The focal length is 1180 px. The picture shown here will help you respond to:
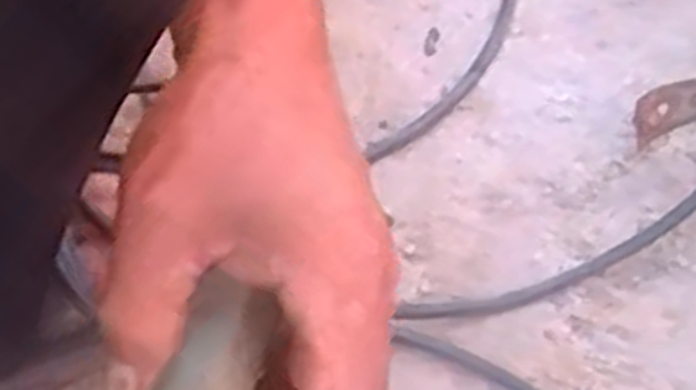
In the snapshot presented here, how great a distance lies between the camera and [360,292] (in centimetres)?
32.9

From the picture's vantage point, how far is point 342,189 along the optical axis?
340mm

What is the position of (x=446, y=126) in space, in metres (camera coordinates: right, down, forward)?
(0.049, -0.034, 0.591)

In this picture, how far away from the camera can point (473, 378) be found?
513 mm

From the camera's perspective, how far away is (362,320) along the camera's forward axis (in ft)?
1.073

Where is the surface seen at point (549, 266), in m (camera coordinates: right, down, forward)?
(0.093, 0.033, 0.545)

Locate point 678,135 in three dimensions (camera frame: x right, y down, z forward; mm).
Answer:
(162, -29, 578)

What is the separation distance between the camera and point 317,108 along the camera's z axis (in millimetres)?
351

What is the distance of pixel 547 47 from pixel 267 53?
295mm

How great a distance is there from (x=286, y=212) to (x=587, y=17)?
0.347m

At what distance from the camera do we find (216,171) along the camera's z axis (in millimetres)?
329

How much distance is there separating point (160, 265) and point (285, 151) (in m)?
0.048

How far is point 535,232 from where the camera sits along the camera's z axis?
55.6 cm

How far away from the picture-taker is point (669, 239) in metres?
0.549

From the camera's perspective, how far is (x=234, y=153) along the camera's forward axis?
33.3cm
